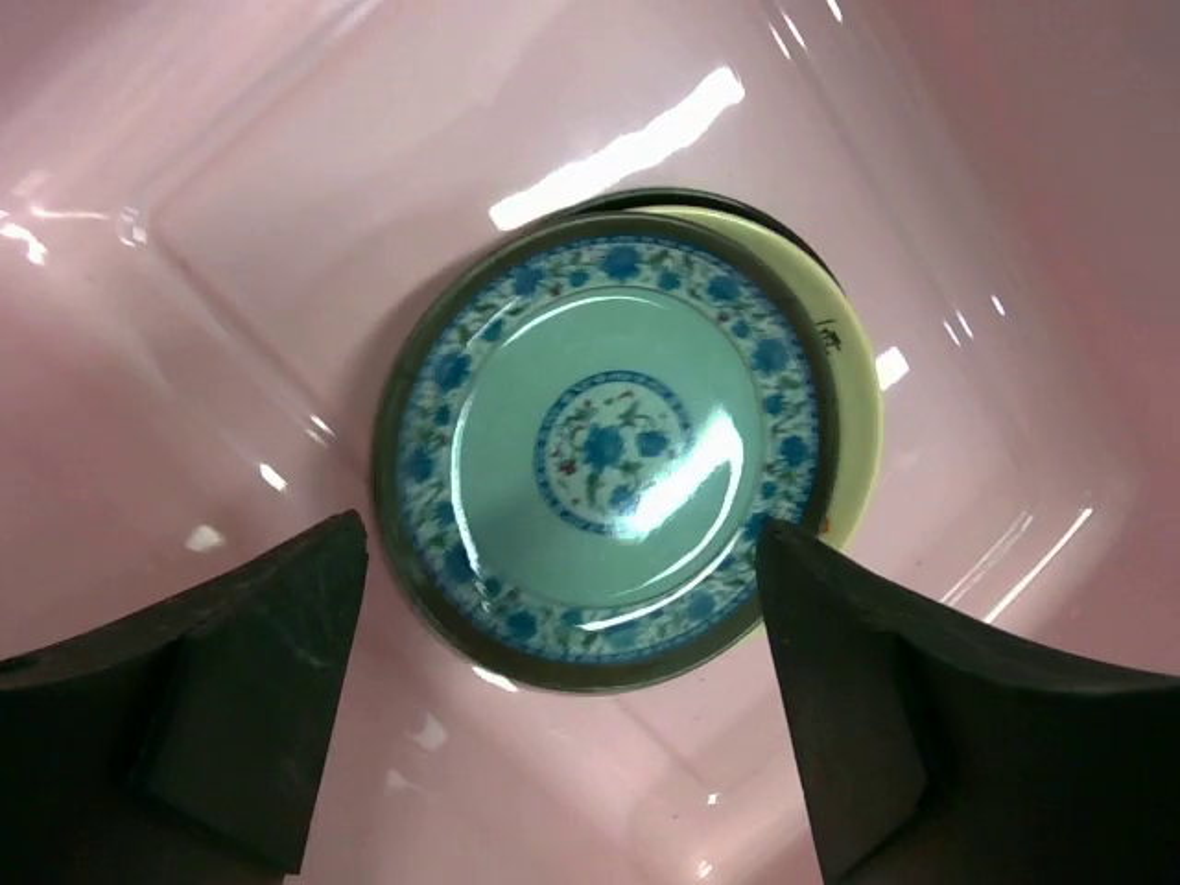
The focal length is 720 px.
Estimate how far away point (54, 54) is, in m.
0.19
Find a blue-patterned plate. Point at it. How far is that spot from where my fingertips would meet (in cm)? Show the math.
Where the fingertips would meet: at (564, 533), depth: about 14.9 cm
Blue-patterned plate: at (609, 404), depth: about 22.5 cm
Forward = object depth - fingertip depth = 22.5 - 14.9 = 7.6 cm
Right of the fingertips: about 1.1 cm
Down from the fingertips: about -3.1 cm
Total distance = sqrt(forward^2 + right^2 + down^2) = sqrt(7.6^2 + 1.1^2 + (-3.1)^2) = 8.3 cm
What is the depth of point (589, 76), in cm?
22.5
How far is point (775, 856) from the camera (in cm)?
31.4
